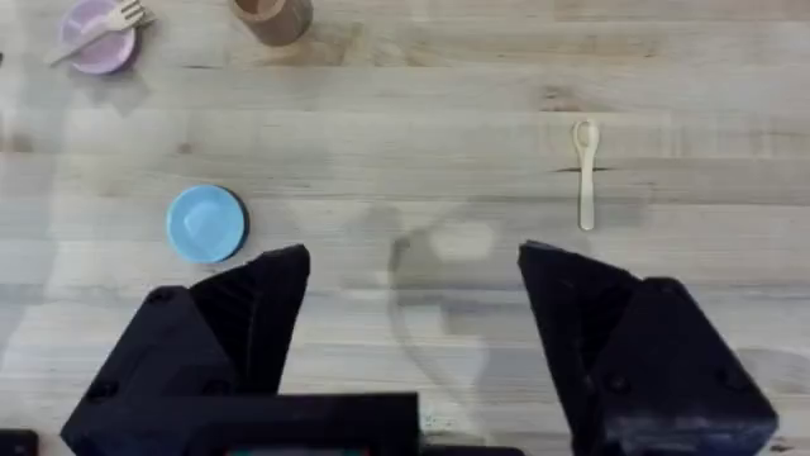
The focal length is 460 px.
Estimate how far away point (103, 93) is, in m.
0.48
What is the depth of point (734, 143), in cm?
45.7
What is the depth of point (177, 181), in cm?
47.7
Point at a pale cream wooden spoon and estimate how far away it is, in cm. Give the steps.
Pixel: (586, 141)
Edge pixels: (585, 120), (585, 229)
Span in pixels = 229 − 120 = 109 px
Actual span ≈ 10.9 cm
Distance = focal length × actual span ÷ span in pixels = 460 × 10.9 ÷ 109 = 46.0 cm
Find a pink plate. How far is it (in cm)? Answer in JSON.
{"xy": [105, 56], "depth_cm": 47.7}
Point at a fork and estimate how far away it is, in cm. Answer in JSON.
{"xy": [122, 18], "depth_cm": 47.1}
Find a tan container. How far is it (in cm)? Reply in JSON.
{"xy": [276, 19], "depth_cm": 42.6}
